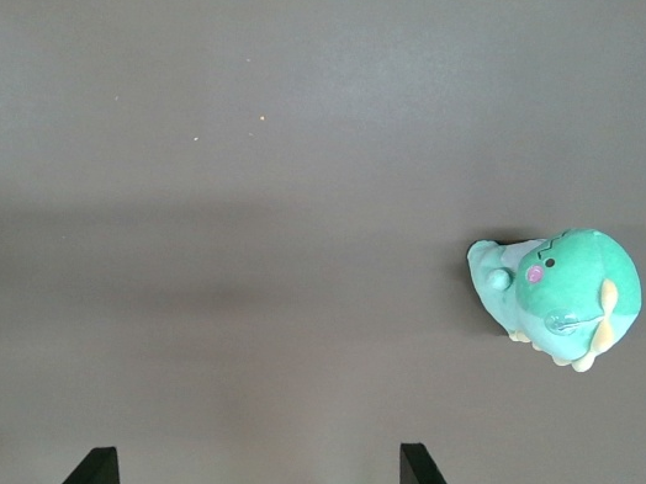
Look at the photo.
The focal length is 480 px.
Could you estimate how far the plush toy is from the fingertips of the gripper in m?
=> 0.370 metres.
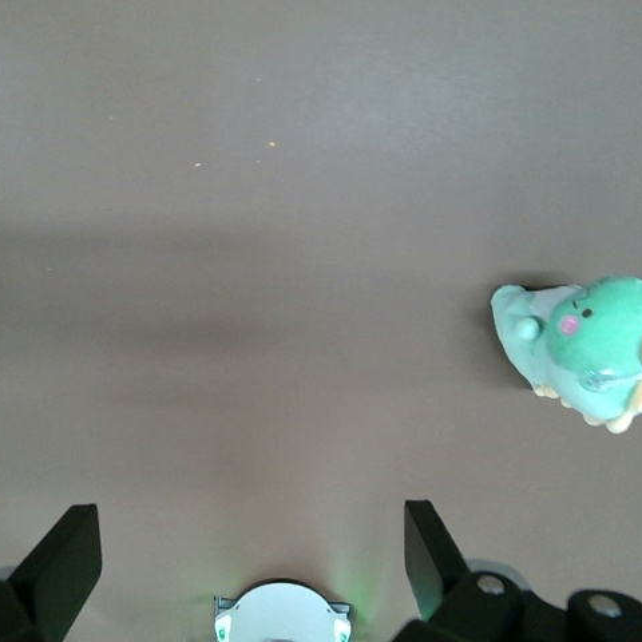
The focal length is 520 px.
Could you estimate how far the plush toy is from the fingertips of the gripper in m?
=> 0.376 metres.
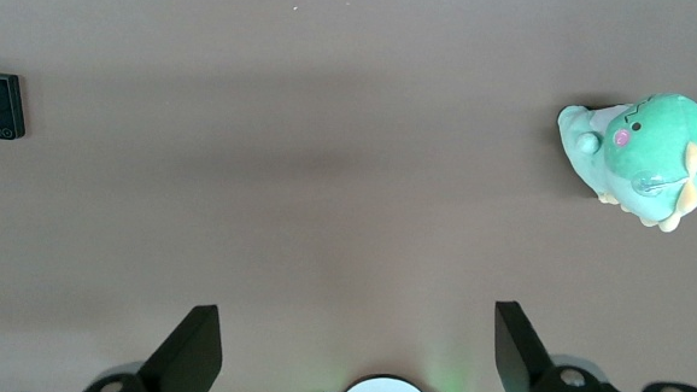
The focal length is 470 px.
Could you estimate how far the plush toy is from the fingertips of the gripper in m?
=> 0.373 metres.
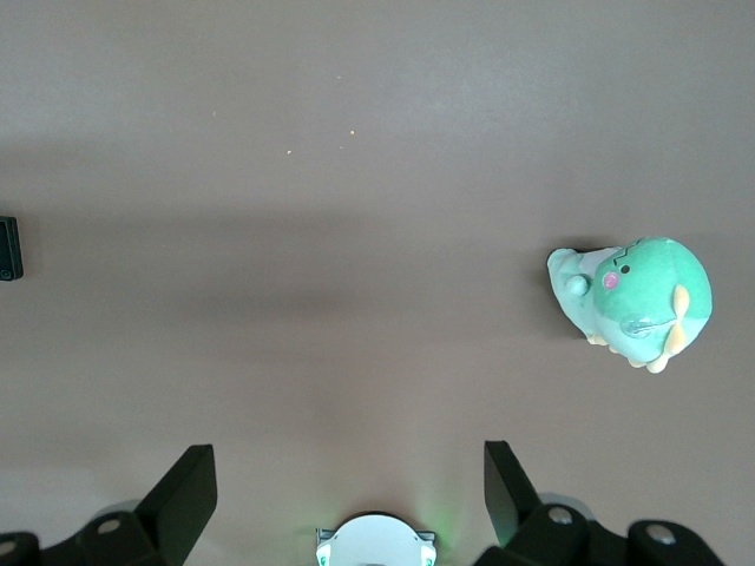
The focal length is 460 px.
Could you estimate how far the plush toy is from the fingertips of the gripper in m?
=> 0.372 metres.
